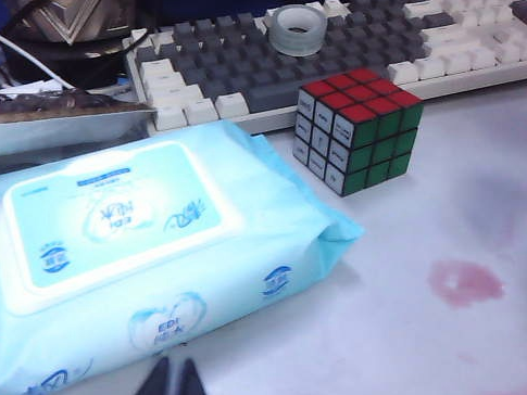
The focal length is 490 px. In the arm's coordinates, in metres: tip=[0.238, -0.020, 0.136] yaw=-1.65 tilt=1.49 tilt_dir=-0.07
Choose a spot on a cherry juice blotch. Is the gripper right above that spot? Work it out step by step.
Cherry juice blotch: at (462, 283)
Where the gripper would land: below the picture
Error right in the picture ~ 0.126 m
Error up in the picture ~ 0.128 m
Picture right, in the arm's axes = (cos(yaw), sin(yaw)) = (cos(-1.65), sin(-1.65)) = (-0.079, -0.997)
Picture up, in the arm's axes = (-sin(yaw), cos(yaw)) = (0.997, -0.079)
Move = error right * picture right + error up * picture up = 0.126 * (-0.079, -0.997) + 0.128 * (0.997, -0.079) = (0.118, -0.136) m
Goal = tip + move = (0.238, -0.020) + (0.118, -0.136) = (0.356, -0.156) m
Distance to move = sqrt(0.118**2 + (-0.136)**2) = 0.180 m
Lined up (within 0.02 m)? 0.180 >= 0.02, so no
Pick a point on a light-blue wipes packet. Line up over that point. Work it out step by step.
Light-blue wipes packet: at (85, 263)
Where the gripper would land: below the picture
Error right in the picture ~ -0.055 m
Error up in the picture ~ 0.093 m
Picture right, in the arm's axes = (cos(yaw), sin(yaw)) = (cos(-1.65), sin(-1.65)) = (-0.079, -0.997)
Picture up, in the arm's axes = (-sin(yaw), cos(yaw)) = (0.997, -0.079)
Move = error right * picture right + error up * picture up = -0.055 * (-0.079, -0.997) + 0.093 * (0.997, -0.079) = (0.097, 0.047) m
Goal = tip + move = (0.238, -0.020) + (0.097, 0.047) = (0.335, 0.027) m
Distance to move = sqrt(0.097**2 + 0.047**2) = 0.108 m
Lined up before the move (within 0.02 m)? 0.108 >= 0.02, so no
